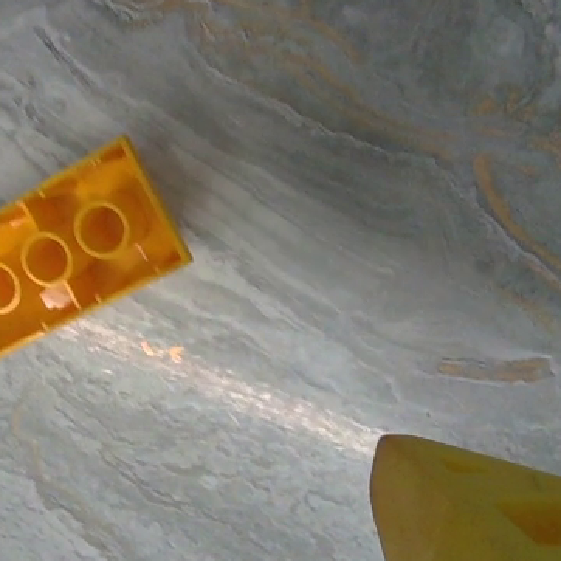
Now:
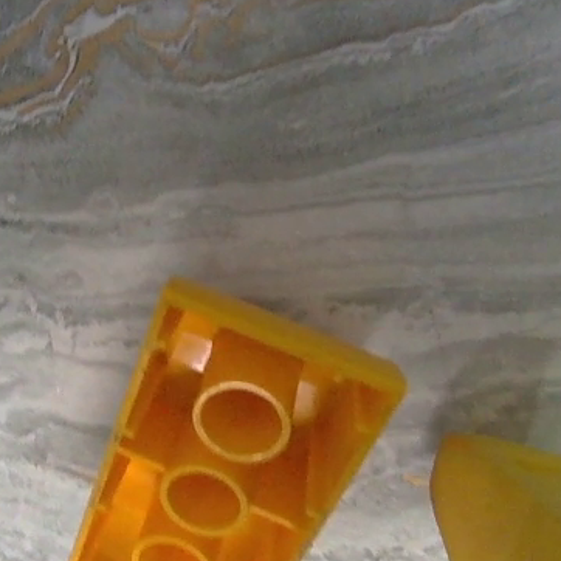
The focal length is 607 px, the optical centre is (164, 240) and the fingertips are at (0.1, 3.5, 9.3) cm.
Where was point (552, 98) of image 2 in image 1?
[347, 200]
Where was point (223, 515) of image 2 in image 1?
[49, 274]
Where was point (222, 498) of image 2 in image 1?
[56, 264]
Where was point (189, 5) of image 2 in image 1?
[236, 25]
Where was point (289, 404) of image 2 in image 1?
[131, 238]
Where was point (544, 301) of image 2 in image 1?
[275, 294]
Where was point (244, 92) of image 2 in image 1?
[226, 86]
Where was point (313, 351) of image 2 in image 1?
[163, 220]
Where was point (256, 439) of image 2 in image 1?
[101, 244]
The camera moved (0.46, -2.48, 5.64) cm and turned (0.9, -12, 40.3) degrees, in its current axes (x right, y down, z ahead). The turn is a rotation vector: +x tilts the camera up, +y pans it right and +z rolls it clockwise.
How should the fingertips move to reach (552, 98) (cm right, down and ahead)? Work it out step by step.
In image 1: (347, 200)
Lens distortion: small
With the camera's turn undone = (347, 200) rotated by (-0.9, 12, -40.3) degrees = (411, 44)
Disparity in x = 411 - 552 = -141 px
Pixels from centre = 411 - 164 = 247 px
Depth = (focal length * move right - pixels from centre * move ahead) / disparity = (607 * 0.46 - 247 * 5.64) / (-141) = (279.22 - 1393.08) / (-141) = -1113.86 / (-141) = 7.9 cm
Right of the camera = (x - centre x) * depth / focal length = (552 - 164) * 7.9 / 607 = 5.0 cm
Down from the camera = (y - centre y) * depth / focal length = (98 - 240) * 7.9 / 607 = -1.8 cm
From the fingertips = (right, down, depth) - fingertips = (5.0, -1.8, 7.9) - (0.1, 3.5, 9.3) = (4.9, -5.3, -1.4) cm
If I closed now, would that point be between the fingertips? no
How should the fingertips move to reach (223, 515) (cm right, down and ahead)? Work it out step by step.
In image 1: (49, 274)
Lens distortion: small
With the camera's turn undone = (49, 274) rotated by (-0.9, 12, -40.3) degrees = (219, 305)
Disparity in y = 305 - 515 = -210 px
Pixels from centre = 305 - 240 = 65 px
Depth = (focal length * move down - pixels from centre * move ahead) / disparity = (607 * (-2.48) - 65 * 5.64) / (-210) = (-1505.36 - 366.6) / (-210) = -1871.96 / (-210) = 8.9 cm
Right of the camera = (x - centre x) * depth / focal length = (223 - 164) * 8.9 / 607 = 0.9 cm
Down from the camera = (y - centre y) * depth / focal length = (515 - 240) * 8.9 / 607 = 4.0 cm
From the fingertips = (right, down, depth) - fingertips = (0.9, 4.0, 8.9) - (0.1, 3.5, 9.3) = (0.8, 0.5, -0.4) cm
If I closed now, would that point be between the fingertips? yes
